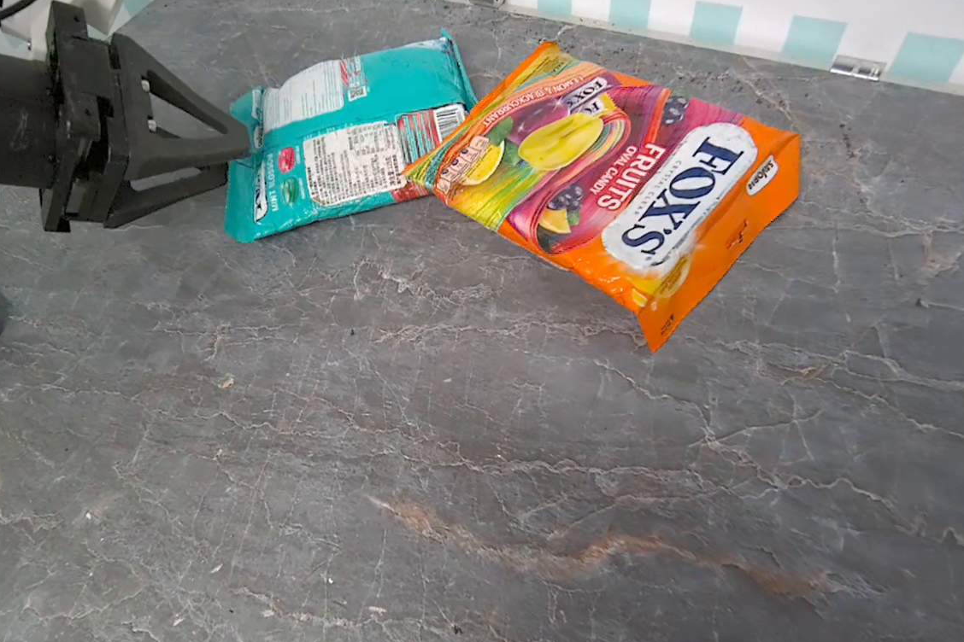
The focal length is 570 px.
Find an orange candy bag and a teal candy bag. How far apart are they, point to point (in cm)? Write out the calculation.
Orange candy bag: pixel (629, 178), depth ≈ 29.9 cm
Teal candy bag: pixel (361, 114), depth ≈ 36.4 cm
Difference across the image ≈ 15.6 cm
Depth difference = 36.4 - 29.9 = 6.5 cm
Total distance = √(difference across the image² + depth difference²) = √(15.6² + 6.5²) = 16.9 cm
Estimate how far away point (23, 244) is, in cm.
41.4
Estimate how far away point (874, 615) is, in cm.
20.2
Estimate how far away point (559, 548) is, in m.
0.234
